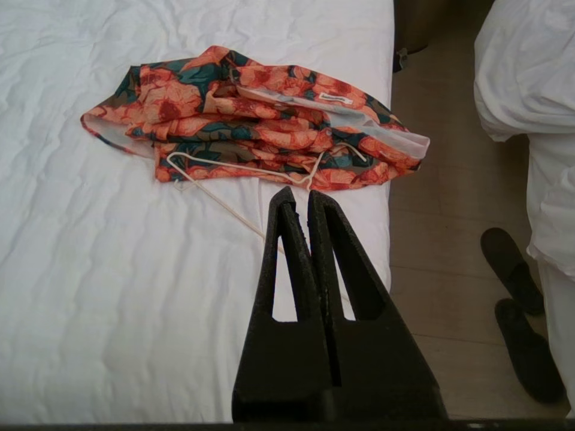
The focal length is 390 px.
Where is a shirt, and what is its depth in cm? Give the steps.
Position in the image: (257, 120)
Edge pixels: (91, 108), (402, 125)
Apparent size = sqrt((402 - 91)^2 + (125 - 108)^2) = 311 px
Real size ≈ 53.9 cm
Depth = focal length * real size / apparent size = 390 * 53.9 / 311 = 67.6 cm
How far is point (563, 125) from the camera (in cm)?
84.8
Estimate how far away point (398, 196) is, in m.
1.310
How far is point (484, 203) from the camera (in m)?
1.309
